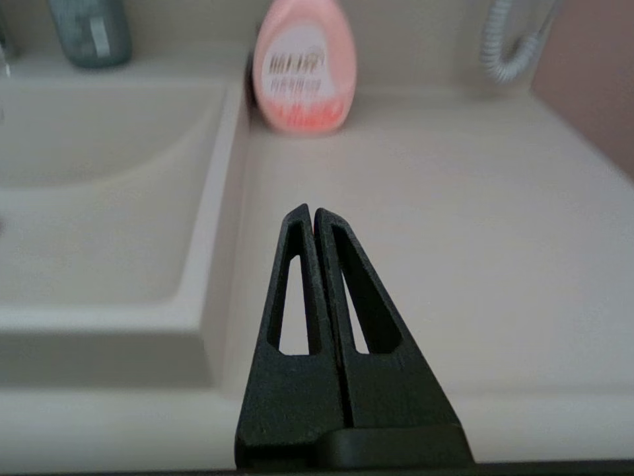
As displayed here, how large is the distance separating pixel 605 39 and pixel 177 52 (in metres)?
0.551

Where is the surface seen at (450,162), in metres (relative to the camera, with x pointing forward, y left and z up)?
(0.449, -0.137, 0.078)

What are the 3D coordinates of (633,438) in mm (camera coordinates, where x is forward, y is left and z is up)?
(244, -172, -110)

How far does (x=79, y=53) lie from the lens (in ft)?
1.452

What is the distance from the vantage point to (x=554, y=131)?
50.0cm

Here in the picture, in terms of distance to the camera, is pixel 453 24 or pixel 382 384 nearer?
pixel 382 384

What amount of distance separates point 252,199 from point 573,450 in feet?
0.967

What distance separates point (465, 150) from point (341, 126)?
0.138 m

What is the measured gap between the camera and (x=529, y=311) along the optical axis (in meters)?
0.313

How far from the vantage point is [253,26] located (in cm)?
51.5

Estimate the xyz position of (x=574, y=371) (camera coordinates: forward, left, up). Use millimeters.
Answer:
(278, -161, -84)

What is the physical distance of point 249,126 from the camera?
479mm

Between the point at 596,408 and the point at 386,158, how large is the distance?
0.925ft

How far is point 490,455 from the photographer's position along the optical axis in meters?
0.232

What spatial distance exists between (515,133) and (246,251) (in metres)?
0.341

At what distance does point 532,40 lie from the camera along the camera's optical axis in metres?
0.545

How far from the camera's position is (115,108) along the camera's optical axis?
0.452 metres

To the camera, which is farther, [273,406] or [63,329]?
[63,329]

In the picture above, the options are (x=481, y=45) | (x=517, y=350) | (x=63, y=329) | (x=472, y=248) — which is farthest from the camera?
(x=481, y=45)

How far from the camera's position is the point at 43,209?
0.452 meters

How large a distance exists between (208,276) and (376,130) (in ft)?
1.016

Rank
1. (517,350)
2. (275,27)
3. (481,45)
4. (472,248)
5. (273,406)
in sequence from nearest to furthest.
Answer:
(273,406) → (517,350) → (472,248) → (275,27) → (481,45)

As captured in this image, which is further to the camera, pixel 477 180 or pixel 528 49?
pixel 528 49
